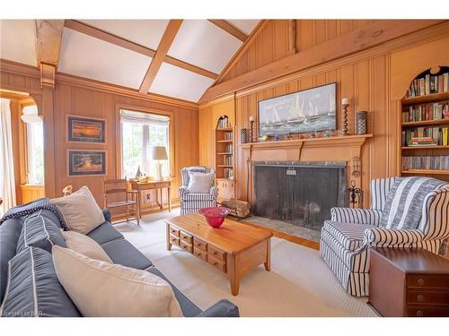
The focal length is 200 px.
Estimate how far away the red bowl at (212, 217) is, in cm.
224.4
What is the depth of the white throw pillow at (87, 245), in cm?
120.8
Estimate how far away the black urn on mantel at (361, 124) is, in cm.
279.1
